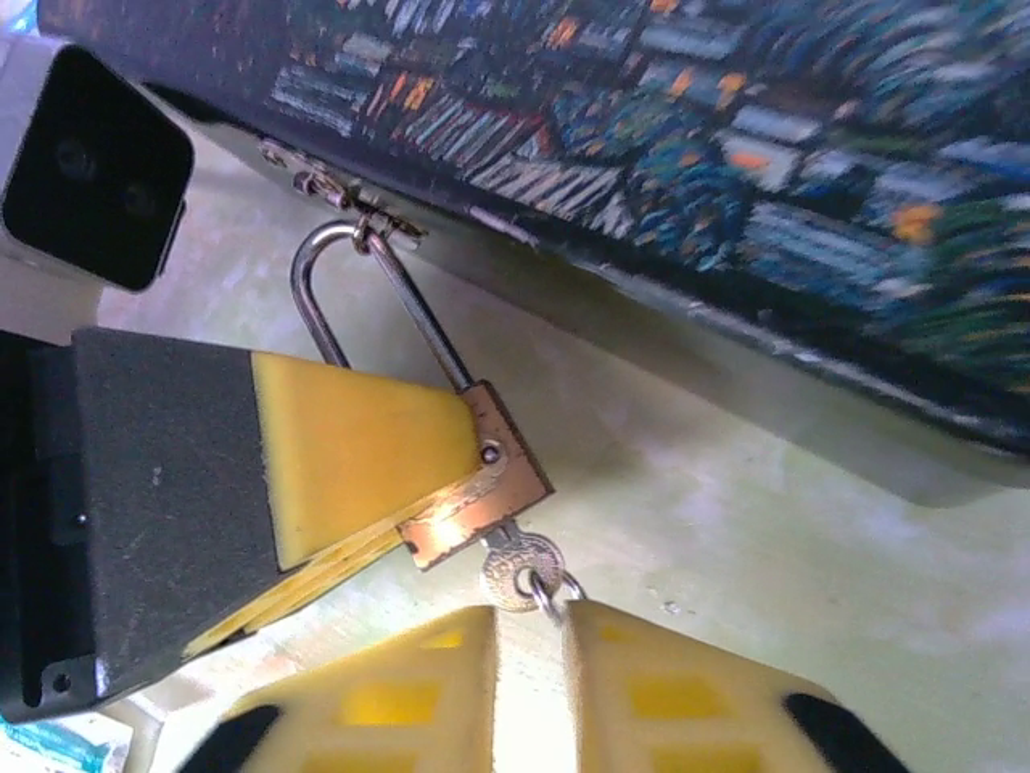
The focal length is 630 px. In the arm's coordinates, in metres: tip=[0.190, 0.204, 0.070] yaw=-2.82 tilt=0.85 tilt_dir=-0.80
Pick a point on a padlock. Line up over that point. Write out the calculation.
Padlock: at (485, 501)
Where the gripper would land: (646, 614)
Offset right in the image ≈ -0.015 m
Offset up in the image ≈ 0.022 m
Image right, in the arm's axes = (cos(yaw), sin(yaw)) = (cos(-2.82), sin(-2.82)) = (-0.949, -0.316)
Image up, in the arm's axes = (-sin(yaw), cos(yaw)) = (0.316, -0.949)
Move = offset right · image right + offset up · image up = -0.015 · (-0.949, -0.316) + 0.022 · (0.316, -0.949) = (0.021, -0.016) m
Target = tip + move = (0.190, 0.204) + (0.021, -0.016) = (0.211, 0.188) m
Length of the move = √(0.021² + (-0.016)²) = 0.026 m
Lined up to begin with (within 0.02 m)? 0.026 ≥ 0.02, so no
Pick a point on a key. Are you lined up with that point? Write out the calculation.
Key: at (519, 574)
Where the gripper would land: (646, 614)
Offset right in the image ≈ -0.012 m
Offset up in the image ≈ 0.009 m
Image right, in the arm's axes = (cos(yaw), sin(yaw)) = (cos(-2.82), sin(-2.82)) = (-0.949, -0.316)
Image up, in the arm's axes = (-sin(yaw), cos(yaw)) = (0.316, -0.949)
Move = offset right · image right + offset up · image up = -0.012 · (-0.949, -0.316) + 0.009 · (0.316, -0.949) = (0.014, -0.005) m
Target = tip + move = (0.190, 0.204) + (0.014, -0.005) = (0.204, 0.199) m
Length of the move = √(0.014² + (-0.005)²) = 0.015 m
Lined up (within 0.02 m)? 0.015 < 0.02, so yes
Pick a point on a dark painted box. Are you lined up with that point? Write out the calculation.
Dark painted box: at (725, 161)
Where the gripper would land: (646, 614)
Offset right in the image ≈ 0.039 m
Offset up in the image ≈ 0.052 m
Image right, in the arm's axes = (cos(yaw), sin(yaw)) = (cos(-2.82), sin(-2.82)) = (-0.949, -0.316)
Image up, in the arm's axes = (-sin(yaw), cos(yaw)) = (0.316, -0.949)
Move = offset right · image right + offset up · image up = 0.039 · (-0.949, -0.316) + 0.052 · (0.316, -0.949) = (-0.021, -0.062) m
Target = tip + move = (0.190, 0.204) + (-0.021, -0.062) = (0.169, 0.142) m
Length of the move = √((-0.021)² + (-0.062)²) = 0.065 m
Lined up (within 0.02 m)? 0.065 ≥ 0.02, so no
